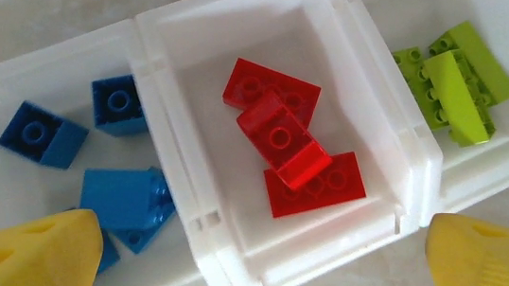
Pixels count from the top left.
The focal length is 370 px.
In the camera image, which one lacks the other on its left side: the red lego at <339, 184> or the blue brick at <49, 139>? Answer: the blue brick
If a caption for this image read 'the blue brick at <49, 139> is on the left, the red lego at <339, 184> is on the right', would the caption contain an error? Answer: no
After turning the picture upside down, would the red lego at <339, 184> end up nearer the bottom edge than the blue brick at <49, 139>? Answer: no
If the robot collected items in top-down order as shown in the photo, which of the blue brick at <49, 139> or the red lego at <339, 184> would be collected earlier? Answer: the blue brick
